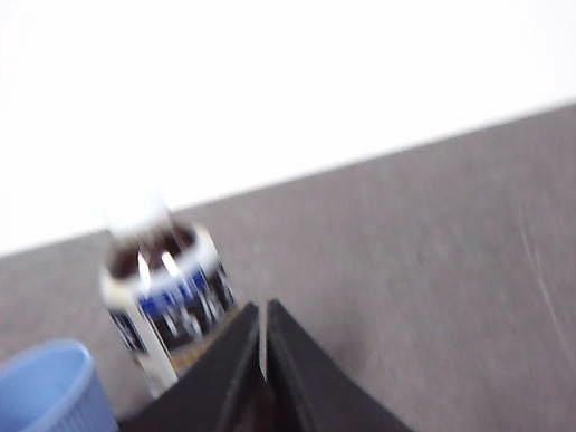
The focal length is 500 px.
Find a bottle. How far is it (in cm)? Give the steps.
Location: (168, 298)
Opposite edges: (111, 315), (219, 260)
Apparent size = sqrt((219 - 111)^2 + (315 - 260)^2) = 121 px
Actual size: about 5.9 cm
Distance from the camera = focal length * actual size / apparent size = 500 * 5.9 / 121 = 24.4 cm
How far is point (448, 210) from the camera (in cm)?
54.7
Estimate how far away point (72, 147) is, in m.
0.746
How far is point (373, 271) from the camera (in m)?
0.486
